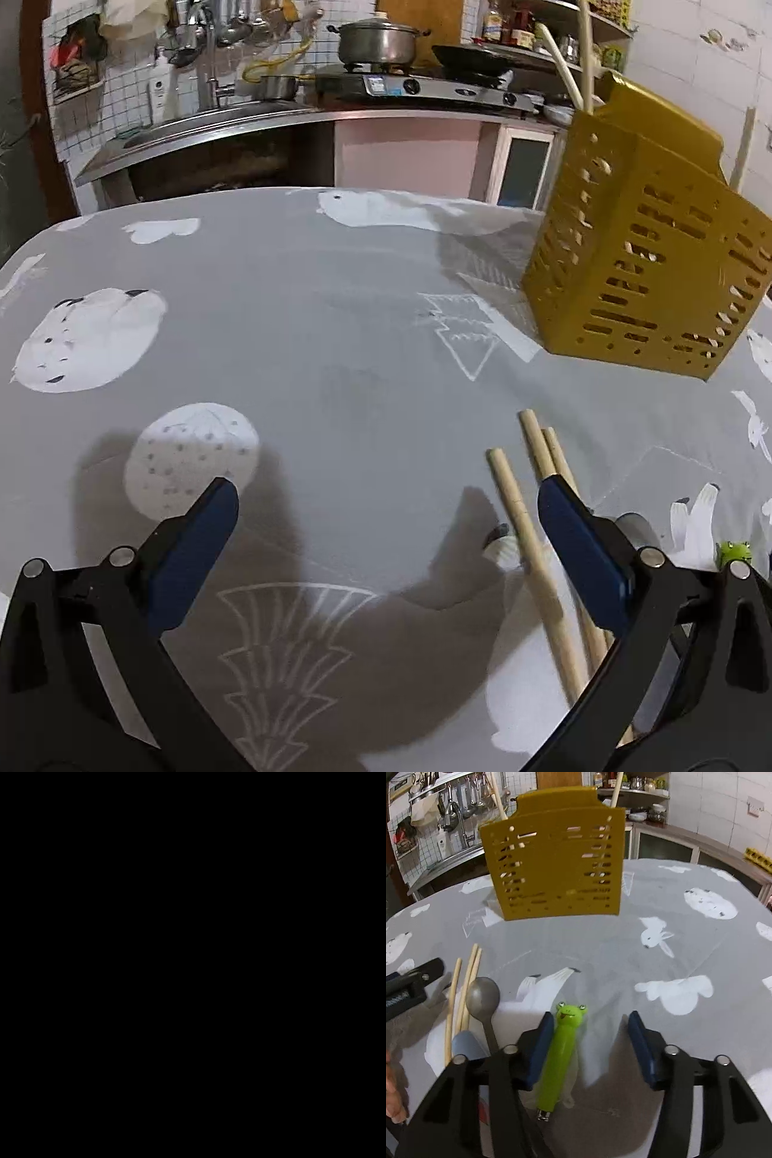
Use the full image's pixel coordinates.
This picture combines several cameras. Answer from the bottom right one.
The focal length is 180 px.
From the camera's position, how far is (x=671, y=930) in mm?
193

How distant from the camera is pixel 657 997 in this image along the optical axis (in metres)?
0.14

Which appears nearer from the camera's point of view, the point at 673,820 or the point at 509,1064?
the point at 509,1064

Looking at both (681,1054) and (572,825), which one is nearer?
(681,1054)

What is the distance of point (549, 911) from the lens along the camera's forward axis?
0.718 feet

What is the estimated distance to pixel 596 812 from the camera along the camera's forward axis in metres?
0.13

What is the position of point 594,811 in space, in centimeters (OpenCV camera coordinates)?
(1.1, -14.6, 12.8)

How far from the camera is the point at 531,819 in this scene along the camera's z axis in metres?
0.13

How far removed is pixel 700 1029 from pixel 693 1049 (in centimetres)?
1.9

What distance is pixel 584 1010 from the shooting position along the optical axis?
0.13m

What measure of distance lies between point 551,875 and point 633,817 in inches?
59.84

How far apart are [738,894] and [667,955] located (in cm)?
31.7

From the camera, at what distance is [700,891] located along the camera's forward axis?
258mm

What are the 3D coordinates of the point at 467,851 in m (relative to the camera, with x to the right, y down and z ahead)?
(-0.683, -0.679, 0.794)

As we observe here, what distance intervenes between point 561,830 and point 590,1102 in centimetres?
22.8

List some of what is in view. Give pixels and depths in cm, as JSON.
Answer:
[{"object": "yellow slotted utensil holder", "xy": [557, 864], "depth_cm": 17.3}, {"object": "grey metal spoon", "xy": [484, 1001], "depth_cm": 14.1}, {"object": "green frog-headed utensil handle", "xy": [563, 1045], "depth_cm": 11.4}]

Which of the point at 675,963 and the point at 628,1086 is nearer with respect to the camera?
the point at 628,1086

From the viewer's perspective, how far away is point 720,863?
72.2 centimetres
